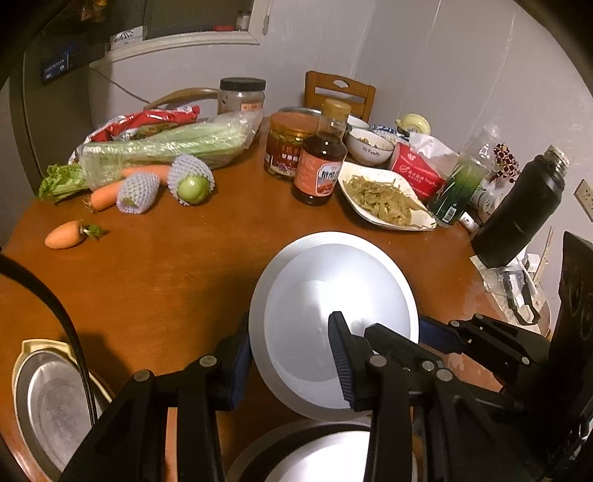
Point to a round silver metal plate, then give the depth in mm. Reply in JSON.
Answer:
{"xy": [334, 296], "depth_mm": 159}

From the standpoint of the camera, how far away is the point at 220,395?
0.215ft

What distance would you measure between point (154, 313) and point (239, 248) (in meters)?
0.120

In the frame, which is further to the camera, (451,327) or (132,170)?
(132,170)

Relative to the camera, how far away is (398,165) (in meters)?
0.393

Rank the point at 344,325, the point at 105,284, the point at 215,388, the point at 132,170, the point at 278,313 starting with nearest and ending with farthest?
1. the point at 215,388
2. the point at 344,325
3. the point at 278,313
4. the point at 105,284
5. the point at 132,170

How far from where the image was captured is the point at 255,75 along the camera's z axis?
3.062ft

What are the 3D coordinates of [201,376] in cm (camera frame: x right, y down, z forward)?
(-3.3, 4.2, 6.8)

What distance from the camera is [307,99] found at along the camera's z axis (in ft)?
3.017

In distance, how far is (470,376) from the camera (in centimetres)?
20.1

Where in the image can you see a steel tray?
[48,403]

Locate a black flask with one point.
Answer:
(519, 210)

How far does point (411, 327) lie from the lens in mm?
131

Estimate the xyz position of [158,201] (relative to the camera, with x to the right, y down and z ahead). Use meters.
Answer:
(-0.196, -0.083, 0.279)

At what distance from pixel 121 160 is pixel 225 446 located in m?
0.374

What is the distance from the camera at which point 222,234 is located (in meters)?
0.265

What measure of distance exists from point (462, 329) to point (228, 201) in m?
0.308

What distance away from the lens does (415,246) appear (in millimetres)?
326

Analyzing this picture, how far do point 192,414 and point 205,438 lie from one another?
0.034 feet

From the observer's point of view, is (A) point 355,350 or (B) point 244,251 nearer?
(A) point 355,350

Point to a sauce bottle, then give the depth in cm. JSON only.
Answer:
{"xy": [318, 166], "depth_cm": 27.6}
